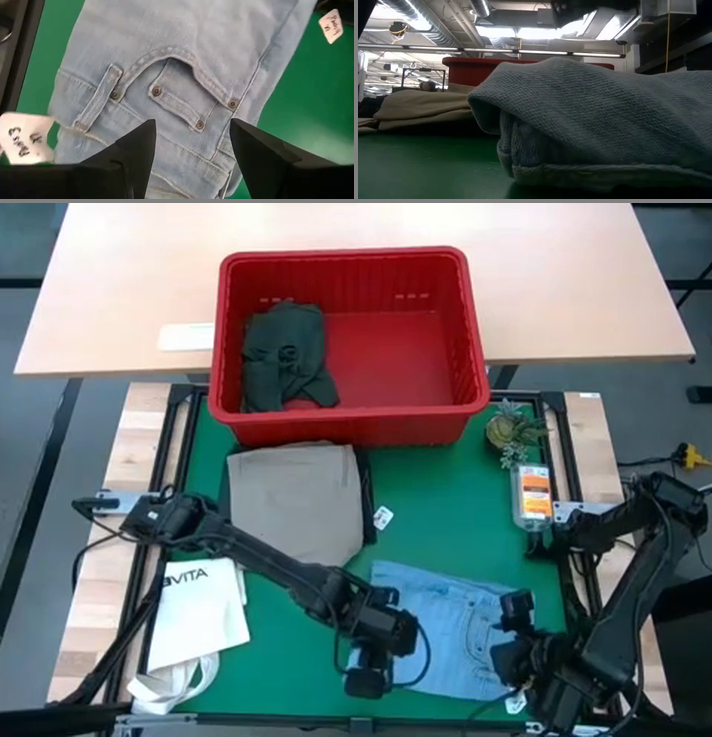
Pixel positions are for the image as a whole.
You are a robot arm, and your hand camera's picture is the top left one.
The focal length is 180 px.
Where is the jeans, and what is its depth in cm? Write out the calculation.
Location: (232, 49)
Endpoints: (51, 99), (267, 99)
Apparent size = 267 − 51 = 216 px
Real size ≈ 21.4 cm
Distance from the camera = focal length × real size / apparent size = 180 × 21.4 / 216 = 17.8 cm
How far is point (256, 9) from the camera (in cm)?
20.2
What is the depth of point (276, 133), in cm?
28.7
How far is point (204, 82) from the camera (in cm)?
17.8
